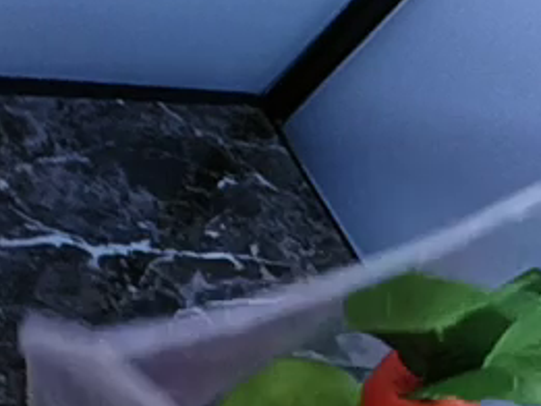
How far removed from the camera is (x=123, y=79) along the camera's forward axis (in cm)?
64.7

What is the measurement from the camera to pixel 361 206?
0.764m

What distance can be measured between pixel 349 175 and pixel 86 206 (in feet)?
1.128

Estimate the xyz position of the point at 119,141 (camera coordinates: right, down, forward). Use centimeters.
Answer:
(-12.5, -4.9, 57.7)

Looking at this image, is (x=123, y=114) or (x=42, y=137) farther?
(x=123, y=114)

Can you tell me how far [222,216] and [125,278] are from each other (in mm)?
133

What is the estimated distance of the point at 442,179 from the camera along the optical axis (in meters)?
0.700

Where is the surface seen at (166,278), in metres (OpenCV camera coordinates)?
(-0.076, 0.055, 0.517)

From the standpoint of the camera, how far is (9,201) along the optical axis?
46.6 cm

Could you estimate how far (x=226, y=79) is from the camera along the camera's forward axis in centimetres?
73.9

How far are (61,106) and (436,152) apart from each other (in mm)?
368

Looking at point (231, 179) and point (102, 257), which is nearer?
point (102, 257)

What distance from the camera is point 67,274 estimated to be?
462 mm

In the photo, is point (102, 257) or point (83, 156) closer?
point (102, 257)

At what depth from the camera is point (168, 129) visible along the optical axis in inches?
24.67

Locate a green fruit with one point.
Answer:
(287, 400)

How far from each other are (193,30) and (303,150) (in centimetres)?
22.5

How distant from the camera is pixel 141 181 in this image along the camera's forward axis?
1.851ft
